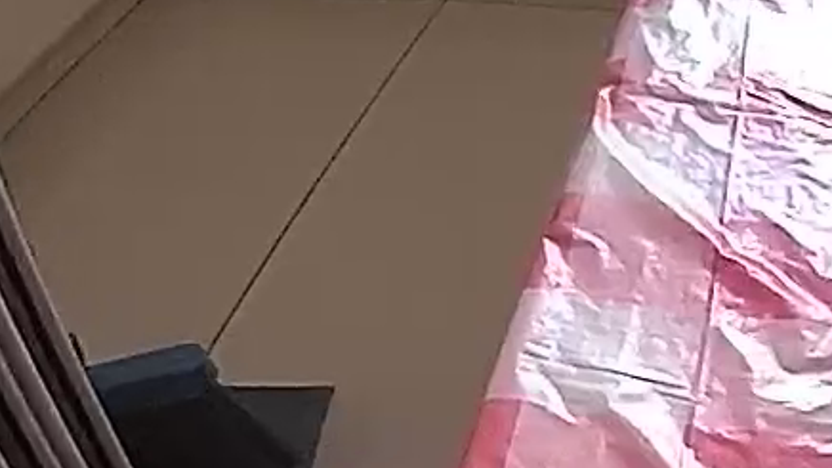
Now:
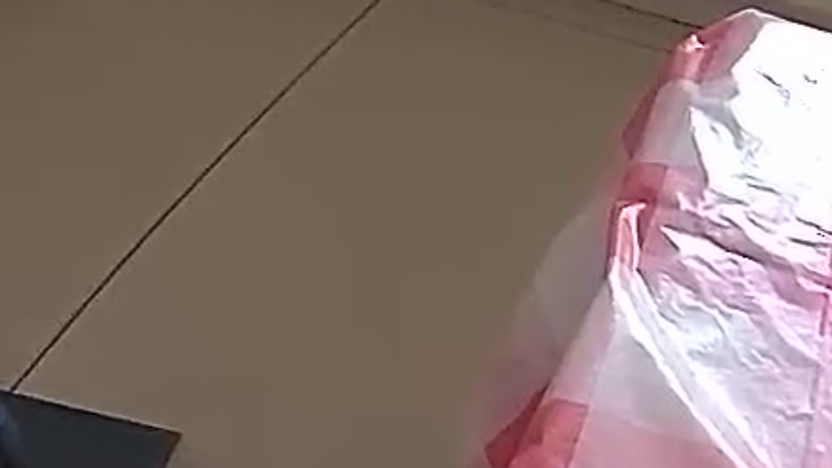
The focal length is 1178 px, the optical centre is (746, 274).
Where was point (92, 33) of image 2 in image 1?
[191, 99]
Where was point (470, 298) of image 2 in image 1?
hidden
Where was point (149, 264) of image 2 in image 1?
[282, 267]
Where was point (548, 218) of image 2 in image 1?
hidden
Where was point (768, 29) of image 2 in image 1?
out of view
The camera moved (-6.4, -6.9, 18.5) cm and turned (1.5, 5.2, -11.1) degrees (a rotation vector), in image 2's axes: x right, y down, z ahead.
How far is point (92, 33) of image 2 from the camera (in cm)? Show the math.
In image 1: (191, 99)
Lens distortion: too large to triangulate
Depth ≈ 106.6 cm
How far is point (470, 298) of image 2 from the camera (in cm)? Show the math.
In image 1: hidden, so can't triangulate
Depth ≈ 93.5 cm
